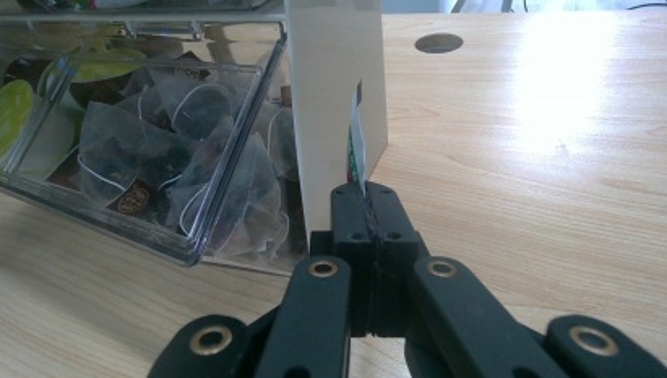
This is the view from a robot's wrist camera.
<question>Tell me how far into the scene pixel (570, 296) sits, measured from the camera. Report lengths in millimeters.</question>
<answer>I'd say 168 mm.</answer>
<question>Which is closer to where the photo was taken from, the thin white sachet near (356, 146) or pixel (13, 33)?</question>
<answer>The thin white sachet near (356, 146), by the look of it.</answer>
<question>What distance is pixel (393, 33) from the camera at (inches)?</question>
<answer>I'd estimate 16.2 in.</answer>
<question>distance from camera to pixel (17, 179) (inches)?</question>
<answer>Its depth is about 6.7 in.</answer>
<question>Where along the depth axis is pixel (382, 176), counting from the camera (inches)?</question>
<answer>The depth is 9.7 in.</answer>
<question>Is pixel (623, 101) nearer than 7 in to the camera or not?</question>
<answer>no</answer>
